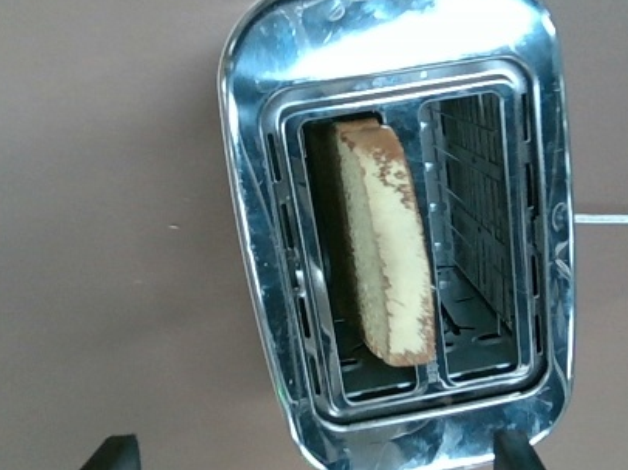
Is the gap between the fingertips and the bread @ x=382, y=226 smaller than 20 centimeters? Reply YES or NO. YES
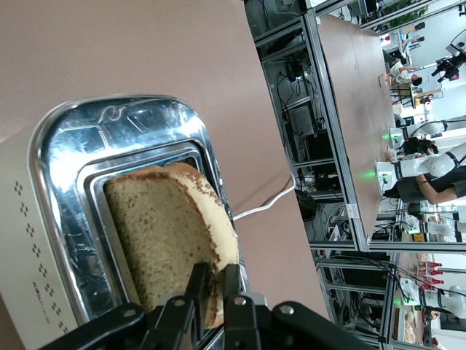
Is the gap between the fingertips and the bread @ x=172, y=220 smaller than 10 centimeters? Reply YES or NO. YES
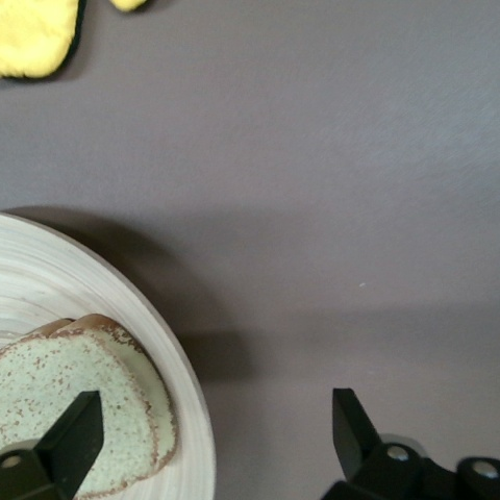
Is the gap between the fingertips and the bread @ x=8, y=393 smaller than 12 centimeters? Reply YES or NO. NO
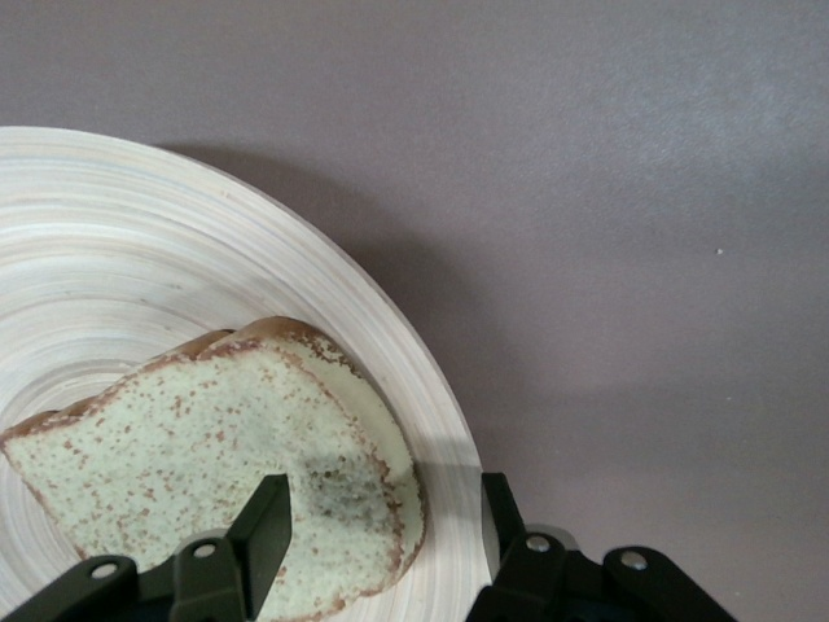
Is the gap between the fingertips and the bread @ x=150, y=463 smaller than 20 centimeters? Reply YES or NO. YES
